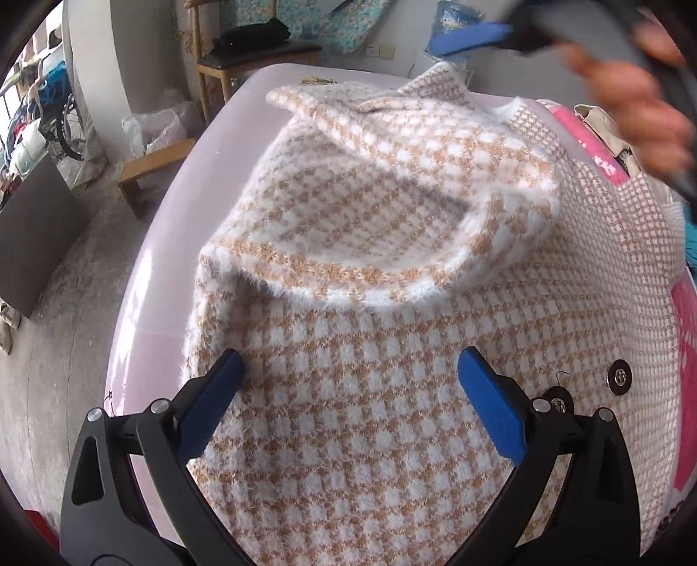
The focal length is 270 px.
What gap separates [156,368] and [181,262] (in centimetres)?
6.6

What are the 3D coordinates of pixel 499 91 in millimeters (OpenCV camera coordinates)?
(1060, -1321, 1333)

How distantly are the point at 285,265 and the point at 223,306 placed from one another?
3.9 cm

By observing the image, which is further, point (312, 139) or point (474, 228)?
point (312, 139)

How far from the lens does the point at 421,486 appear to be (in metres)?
0.086

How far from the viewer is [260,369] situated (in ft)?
0.358

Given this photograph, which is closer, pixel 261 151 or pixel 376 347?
pixel 376 347

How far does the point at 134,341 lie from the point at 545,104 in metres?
0.792

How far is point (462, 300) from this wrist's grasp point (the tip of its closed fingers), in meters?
0.065

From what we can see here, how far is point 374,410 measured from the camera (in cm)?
10.6

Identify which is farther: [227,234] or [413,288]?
[227,234]

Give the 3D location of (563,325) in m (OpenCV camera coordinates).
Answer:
(0.135, 0.030, 0.127)

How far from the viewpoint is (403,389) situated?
0.366 feet

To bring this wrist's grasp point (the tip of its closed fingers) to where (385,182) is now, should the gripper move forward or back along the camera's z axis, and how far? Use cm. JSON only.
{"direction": "forward", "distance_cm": 2.4}

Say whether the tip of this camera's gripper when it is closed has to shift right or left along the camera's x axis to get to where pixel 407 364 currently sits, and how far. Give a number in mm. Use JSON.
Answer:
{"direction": "right", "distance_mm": 27}

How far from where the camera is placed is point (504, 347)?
4.85 inches

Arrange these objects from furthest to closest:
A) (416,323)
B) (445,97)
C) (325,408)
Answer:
(445,97)
(416,323)
(325,408)

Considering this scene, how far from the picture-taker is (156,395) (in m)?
0.100

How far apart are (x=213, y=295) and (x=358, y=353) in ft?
0.232

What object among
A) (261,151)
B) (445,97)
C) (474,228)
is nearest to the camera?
(474,228)

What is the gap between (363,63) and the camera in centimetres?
121.2

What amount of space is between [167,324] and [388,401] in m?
0.121

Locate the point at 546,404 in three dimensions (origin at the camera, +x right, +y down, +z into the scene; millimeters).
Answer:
(63, 41, 61)

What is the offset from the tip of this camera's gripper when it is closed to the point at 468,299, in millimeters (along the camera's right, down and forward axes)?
(65, -23, 6)

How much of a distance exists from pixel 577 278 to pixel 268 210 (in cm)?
21.8

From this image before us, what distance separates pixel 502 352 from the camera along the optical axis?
0.122m

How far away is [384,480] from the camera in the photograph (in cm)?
8.8
